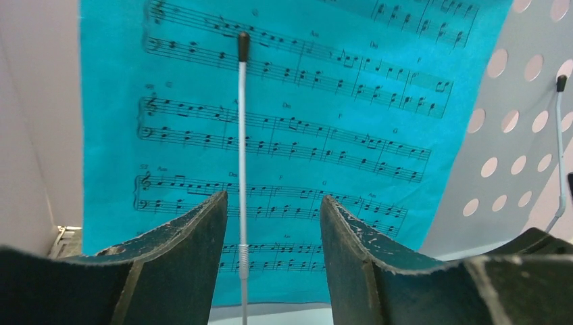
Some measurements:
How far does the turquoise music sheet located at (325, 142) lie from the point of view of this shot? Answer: Approx. 177 mm
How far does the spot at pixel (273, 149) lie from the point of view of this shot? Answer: Approx. 169 mm
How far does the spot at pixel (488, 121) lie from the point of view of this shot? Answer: Approx. 229 mm
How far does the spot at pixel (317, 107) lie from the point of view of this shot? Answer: Approx. 167 mm
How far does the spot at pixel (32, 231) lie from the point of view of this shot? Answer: Approx. 632 mm
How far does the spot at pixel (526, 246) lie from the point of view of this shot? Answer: Approx. 190 mm
